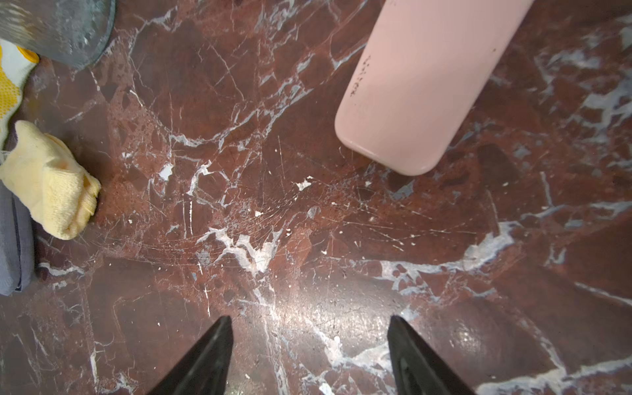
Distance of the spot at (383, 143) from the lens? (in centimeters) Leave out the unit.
13.6
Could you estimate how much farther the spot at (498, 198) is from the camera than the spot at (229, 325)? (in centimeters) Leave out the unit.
5.4
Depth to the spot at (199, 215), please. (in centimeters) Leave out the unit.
22.4
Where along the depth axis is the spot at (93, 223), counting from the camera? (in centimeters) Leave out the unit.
28.3
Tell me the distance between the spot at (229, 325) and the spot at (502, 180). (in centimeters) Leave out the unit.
17.4
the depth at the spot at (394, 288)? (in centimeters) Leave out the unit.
16.4
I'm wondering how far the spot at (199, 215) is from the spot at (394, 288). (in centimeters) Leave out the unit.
18.9
